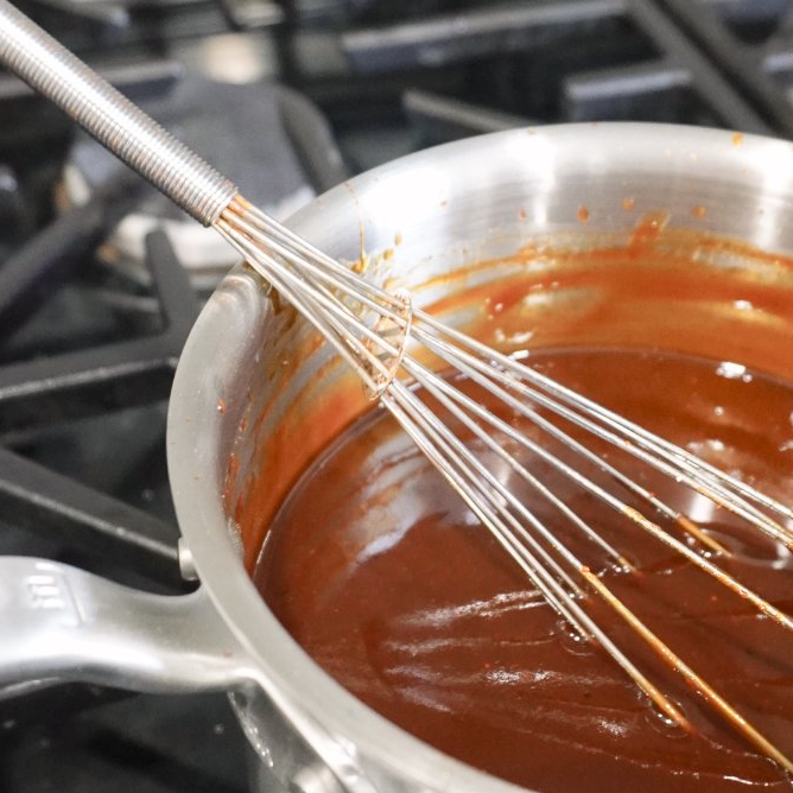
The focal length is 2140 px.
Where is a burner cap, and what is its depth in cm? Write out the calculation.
Position in the image: (226, 146)
Opposite edges: (106, 243), (311, 103)
Apparent size = √((311 - 106)² + (243 - 103)²) = 248 px
True size ≈ 4.8 cm
Distance = focal length · true size / apparent size = 2140 · 4.8 / 248 = 41.4 cm
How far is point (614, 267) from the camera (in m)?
0.372
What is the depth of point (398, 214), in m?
0.340
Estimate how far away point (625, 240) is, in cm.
36.7
